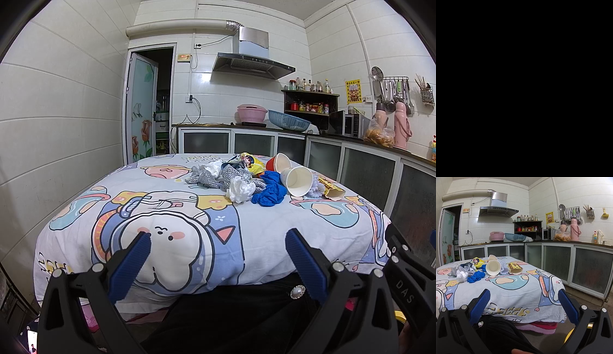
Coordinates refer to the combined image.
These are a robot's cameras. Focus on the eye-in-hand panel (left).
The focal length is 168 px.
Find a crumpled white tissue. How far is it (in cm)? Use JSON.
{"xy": [240, 189], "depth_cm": 31.7}
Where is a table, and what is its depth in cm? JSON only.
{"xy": [168, 240], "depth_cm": 22.5}
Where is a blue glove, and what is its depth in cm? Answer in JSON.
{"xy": [270, 190], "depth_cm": 33.9}
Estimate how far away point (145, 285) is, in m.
0.196
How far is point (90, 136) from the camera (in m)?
1.227
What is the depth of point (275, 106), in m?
2.082
